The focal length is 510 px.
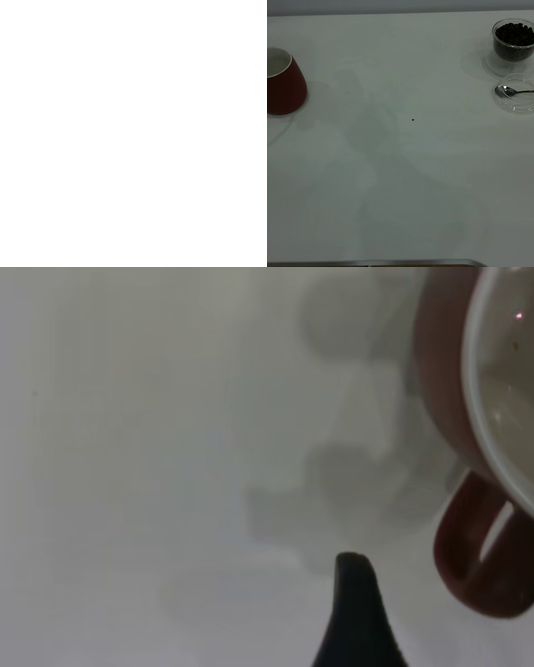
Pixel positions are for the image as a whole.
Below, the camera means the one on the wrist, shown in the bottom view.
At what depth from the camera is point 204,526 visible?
9.74 inches

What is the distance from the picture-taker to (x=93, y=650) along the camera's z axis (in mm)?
290

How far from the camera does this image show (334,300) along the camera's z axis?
0.20 m

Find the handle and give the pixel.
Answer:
[484, 559]

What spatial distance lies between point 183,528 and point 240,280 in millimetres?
118

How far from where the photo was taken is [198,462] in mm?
238

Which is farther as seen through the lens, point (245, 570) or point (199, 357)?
point (245, 570)

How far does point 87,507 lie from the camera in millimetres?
263

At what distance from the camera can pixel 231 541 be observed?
9.68 inches

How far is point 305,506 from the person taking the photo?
0.755 feet

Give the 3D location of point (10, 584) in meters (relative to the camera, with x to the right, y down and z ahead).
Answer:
(-0.148, 0.063, 0.292)

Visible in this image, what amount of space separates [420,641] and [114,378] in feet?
0.61

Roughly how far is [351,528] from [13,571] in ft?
0.63

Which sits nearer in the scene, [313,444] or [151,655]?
[313,444]

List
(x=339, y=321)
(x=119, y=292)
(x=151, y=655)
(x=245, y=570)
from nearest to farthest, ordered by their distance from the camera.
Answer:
(x=339, y=321)
(x=119, y=292)
(x=245, y=570)
(x=151, y=655)

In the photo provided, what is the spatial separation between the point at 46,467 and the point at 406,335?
184 millimetres

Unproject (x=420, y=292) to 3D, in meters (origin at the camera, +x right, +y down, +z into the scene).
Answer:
(0.055, -0.068, 0.192)

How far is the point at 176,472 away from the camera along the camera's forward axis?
0.24 meters
